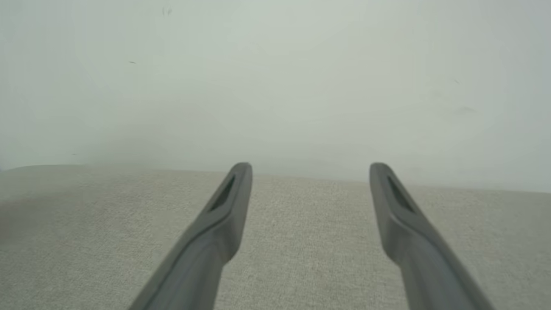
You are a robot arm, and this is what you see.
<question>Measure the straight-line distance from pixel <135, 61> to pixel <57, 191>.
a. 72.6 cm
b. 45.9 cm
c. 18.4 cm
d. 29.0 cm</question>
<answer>d</answer>
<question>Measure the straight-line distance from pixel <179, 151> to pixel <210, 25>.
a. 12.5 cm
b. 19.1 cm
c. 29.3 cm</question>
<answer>c</answer>
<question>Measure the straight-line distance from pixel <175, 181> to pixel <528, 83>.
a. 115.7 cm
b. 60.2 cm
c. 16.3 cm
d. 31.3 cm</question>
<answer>b</answer>
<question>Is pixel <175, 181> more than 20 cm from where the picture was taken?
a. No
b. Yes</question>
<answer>b</answer>
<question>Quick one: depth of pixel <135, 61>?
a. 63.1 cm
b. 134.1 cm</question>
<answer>a</answer>
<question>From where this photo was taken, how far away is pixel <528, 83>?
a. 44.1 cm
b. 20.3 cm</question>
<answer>a</answer>
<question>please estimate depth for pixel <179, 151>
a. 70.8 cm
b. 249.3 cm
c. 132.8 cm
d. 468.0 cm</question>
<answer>a</answer>
